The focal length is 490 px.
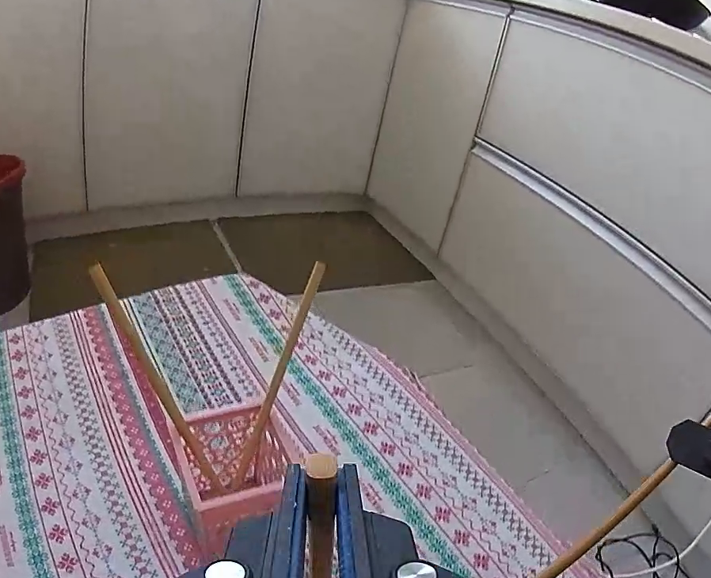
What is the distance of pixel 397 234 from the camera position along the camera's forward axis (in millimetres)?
1424

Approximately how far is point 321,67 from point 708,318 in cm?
104.2

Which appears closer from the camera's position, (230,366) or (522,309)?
(230,366)

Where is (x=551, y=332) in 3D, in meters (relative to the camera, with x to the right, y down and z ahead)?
(0.394, 0.078, 0.924)

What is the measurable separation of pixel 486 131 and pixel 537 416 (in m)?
0.615

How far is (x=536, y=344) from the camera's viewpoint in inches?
37.86

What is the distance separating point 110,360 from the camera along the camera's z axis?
1.530ft

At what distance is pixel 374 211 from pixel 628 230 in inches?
34.63

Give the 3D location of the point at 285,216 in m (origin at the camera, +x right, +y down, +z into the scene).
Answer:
(-0.203, -0.216, 1.422)

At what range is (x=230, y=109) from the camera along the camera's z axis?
45.09 inches

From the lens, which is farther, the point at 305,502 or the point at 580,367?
the point at 580,367

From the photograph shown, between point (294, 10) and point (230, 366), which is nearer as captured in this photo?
point (230, 366)

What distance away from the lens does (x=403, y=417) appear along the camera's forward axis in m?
0.497

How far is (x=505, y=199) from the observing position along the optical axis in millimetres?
995

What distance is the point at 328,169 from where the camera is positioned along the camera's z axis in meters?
1.391

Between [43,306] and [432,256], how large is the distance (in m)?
0.965

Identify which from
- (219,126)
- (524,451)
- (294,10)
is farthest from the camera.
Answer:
(219,126)

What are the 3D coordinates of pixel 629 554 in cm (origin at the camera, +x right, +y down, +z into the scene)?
(49.6, 44.3, 66.8)

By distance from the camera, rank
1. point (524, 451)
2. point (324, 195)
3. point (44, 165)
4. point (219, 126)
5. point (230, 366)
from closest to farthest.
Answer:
1. point (230, 366)
2. point (524, 451)
3. point (44, 165)
4. point (219, 126)
5. point (324, 195)

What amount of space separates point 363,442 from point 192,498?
0.727 feet

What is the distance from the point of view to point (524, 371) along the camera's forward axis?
41.29 inches

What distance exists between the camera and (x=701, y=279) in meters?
0.627

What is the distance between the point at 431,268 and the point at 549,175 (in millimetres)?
494
